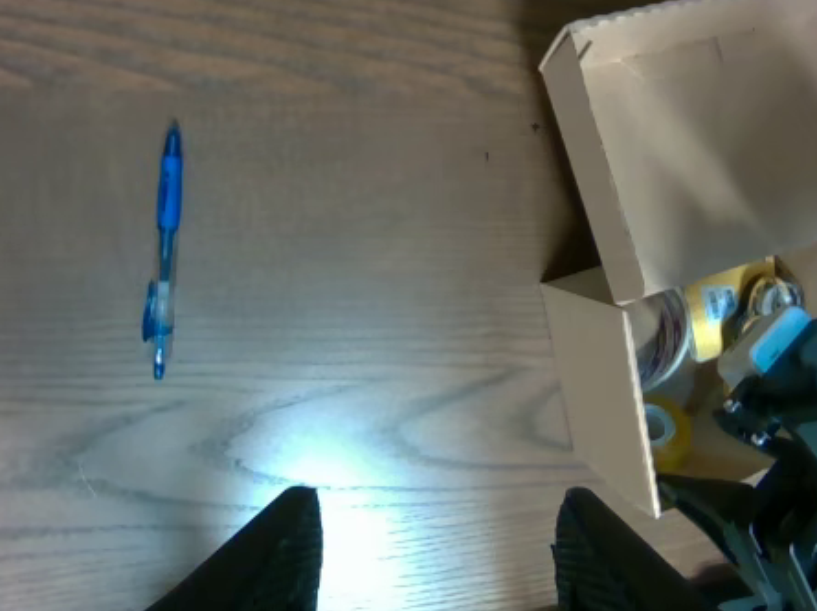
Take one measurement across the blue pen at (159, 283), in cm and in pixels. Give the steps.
Actual span ≈ 14.7 cm
Edge pixels: (154, 378), (170, 124)
Apparent span = √((170 - 154)² + (378 - 124)²) = 255 px
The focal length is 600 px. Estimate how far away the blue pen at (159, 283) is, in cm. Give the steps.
Distance = focal length × actual span / apparent span = 600 × 14.7 / 255 = 34.6 cm
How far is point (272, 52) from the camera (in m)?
0.34
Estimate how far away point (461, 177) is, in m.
0.38
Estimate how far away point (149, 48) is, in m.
0.32
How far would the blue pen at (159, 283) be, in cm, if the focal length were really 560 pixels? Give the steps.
Distance = focal length × actual span / apparent span = 560 × 14.7 / 255 = 32.3 cm
